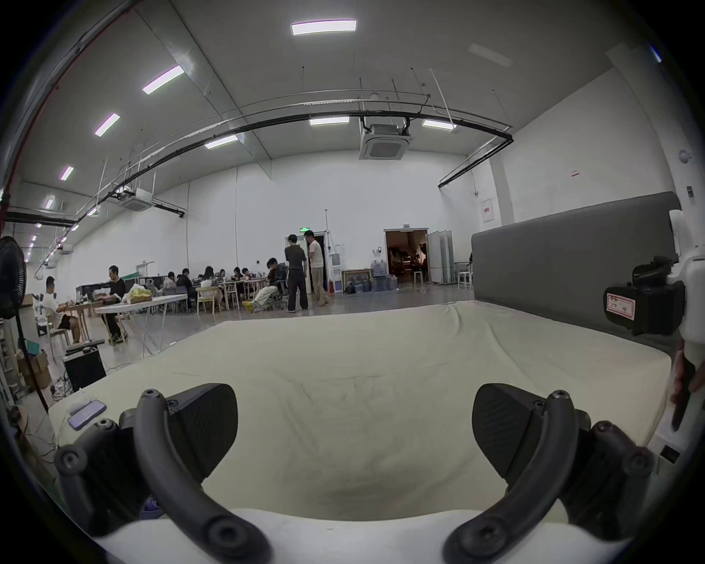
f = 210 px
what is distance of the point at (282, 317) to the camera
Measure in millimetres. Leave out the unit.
3898
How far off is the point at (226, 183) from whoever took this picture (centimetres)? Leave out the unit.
672.9
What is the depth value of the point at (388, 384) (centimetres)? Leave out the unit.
51.6
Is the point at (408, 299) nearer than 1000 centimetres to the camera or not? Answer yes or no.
Yes
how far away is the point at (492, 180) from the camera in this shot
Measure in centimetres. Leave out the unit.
600.9
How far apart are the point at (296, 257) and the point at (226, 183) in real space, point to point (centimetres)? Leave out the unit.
566.1
